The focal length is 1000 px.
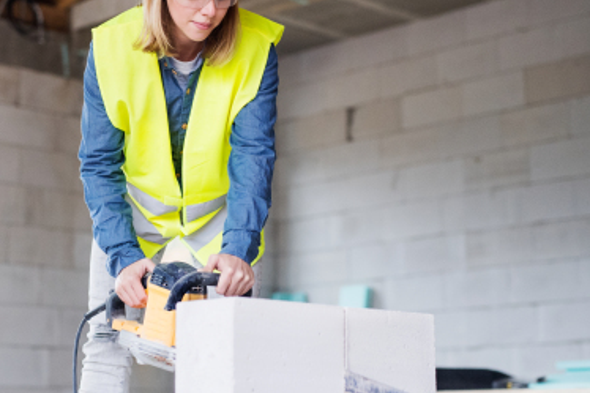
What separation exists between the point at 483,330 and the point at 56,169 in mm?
2609

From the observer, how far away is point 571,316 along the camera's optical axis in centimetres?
533

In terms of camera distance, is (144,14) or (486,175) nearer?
(144,14)

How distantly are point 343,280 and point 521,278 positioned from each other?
1192 mm

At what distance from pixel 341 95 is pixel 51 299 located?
7.40 feet

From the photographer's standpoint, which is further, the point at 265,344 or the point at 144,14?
the point at 144,14

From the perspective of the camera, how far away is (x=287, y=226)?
670 cm

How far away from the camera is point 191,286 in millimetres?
1682

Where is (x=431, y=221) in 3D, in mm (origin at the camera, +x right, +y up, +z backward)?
(801, -148, -5961)

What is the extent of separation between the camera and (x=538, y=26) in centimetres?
564

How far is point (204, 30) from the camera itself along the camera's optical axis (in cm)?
195

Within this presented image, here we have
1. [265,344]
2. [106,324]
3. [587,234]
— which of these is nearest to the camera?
[265,344]

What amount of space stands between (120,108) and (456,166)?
13.4ft

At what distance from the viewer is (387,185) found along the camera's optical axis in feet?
20.2

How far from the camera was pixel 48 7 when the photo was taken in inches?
235

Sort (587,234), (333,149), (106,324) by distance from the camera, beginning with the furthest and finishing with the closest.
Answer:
1. (333,149)
2. (587,234)
3. (106,324)

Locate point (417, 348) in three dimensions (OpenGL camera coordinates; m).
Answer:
(0.21, -0.26, -1.77)

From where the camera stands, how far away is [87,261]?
5.84 metres

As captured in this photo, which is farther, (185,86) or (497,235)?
(497,235)

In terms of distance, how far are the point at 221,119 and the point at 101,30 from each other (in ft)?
1.01

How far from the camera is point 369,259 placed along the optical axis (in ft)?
20.3

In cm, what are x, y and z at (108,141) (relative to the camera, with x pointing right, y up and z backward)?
(-39, 11, -204)

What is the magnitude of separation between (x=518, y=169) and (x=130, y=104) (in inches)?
155
